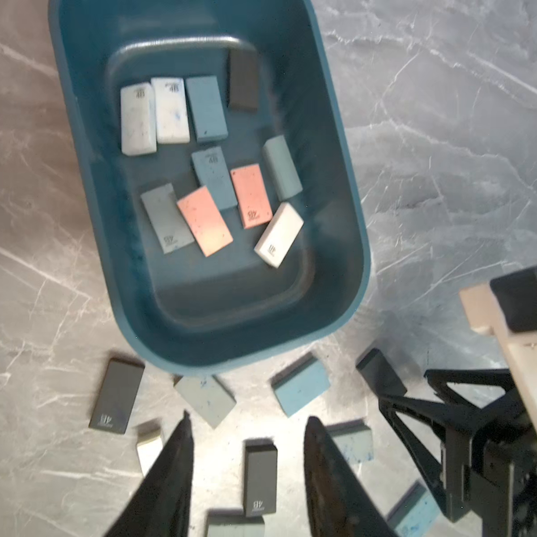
[INFO] the dark eraser @ [261, 479] depth estimate: 23 cm
[INFO] the storage box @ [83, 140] separation from fingertips: 16 cm
[INFO] tool-frame planar gripper move to the dark eraser @ [261, 479]: right: 1 cm; down: 16 cm
[INFO] the pink eraser @ [251, 195] separation from fingertips: 18 cm
